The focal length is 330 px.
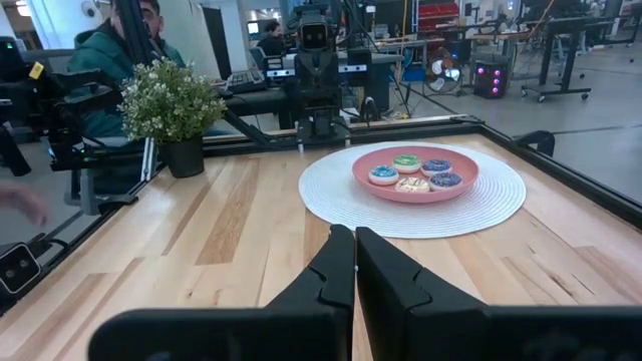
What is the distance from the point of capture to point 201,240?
0.439m

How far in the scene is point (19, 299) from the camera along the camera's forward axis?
35.9 cm

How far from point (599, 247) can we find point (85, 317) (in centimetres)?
55.2

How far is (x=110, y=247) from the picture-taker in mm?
440

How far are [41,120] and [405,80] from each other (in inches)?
142.56

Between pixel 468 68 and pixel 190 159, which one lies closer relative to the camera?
pixel 190 159

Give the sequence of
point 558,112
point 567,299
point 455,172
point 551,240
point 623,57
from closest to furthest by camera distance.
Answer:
1. point 567,299
2. point 551,240
3. point 455,172
4. point 558,112
5. point 623,57

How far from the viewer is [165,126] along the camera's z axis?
55.6 cm

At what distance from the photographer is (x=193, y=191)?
58.7 cm

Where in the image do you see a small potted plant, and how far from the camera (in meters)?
(170, 101), 0.551 meters

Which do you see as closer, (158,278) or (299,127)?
(158,278)

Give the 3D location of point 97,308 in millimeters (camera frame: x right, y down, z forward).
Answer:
(-233, 129, 338)

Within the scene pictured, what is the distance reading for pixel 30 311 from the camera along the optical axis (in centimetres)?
34.2

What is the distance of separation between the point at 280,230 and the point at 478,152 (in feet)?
1.411

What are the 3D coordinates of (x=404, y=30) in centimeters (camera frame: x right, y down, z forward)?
(89.2, -165.6, 350.8)

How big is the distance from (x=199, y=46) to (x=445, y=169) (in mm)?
2735

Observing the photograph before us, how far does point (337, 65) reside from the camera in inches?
21.25

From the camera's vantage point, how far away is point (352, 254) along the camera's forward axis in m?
0.084
